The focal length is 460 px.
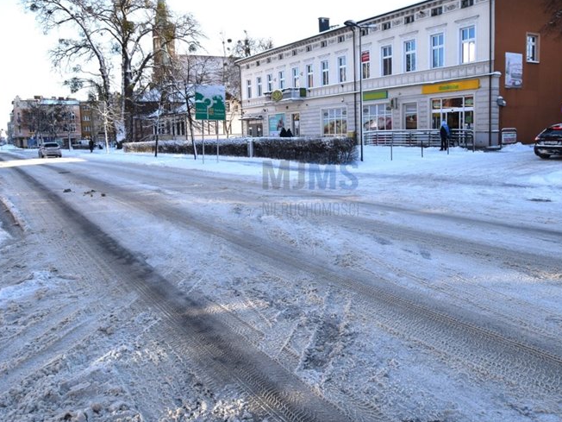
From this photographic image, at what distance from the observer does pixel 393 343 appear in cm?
353

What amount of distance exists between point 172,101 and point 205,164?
13.2 metres

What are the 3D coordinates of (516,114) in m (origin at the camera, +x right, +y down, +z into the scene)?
(13.55, -5.57, 25.03)

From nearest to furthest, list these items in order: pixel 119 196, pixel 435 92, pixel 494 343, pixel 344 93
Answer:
pixel 494 343, pixel 119 196, pixel 435 92, pixel 344 93

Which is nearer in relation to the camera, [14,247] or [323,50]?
[14,247]

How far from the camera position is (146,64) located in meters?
44.2

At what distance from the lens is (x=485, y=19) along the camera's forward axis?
79.6ft

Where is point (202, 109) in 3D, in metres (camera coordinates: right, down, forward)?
(-4.68, -6.25, 27.69)

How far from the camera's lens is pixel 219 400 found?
2.90 m

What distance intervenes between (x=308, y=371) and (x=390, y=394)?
58 cm

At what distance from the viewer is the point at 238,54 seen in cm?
6689

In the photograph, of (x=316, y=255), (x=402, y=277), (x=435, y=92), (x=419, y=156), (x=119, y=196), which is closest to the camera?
(x=402, y=277)

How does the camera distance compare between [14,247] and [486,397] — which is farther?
[14,247]

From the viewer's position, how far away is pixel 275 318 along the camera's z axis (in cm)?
408

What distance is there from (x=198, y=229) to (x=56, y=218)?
3.50 m

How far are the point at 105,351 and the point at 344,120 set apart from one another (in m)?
34.2

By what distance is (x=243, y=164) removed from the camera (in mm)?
23131

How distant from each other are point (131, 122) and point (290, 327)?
173ft

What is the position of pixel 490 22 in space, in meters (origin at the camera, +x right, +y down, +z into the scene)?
(11.72, -10.55, 24.00)

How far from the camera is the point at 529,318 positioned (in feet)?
12.6

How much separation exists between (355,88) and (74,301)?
3190 centimetres

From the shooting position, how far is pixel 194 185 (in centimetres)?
1474

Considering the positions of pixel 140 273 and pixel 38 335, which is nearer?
pixel 38 335
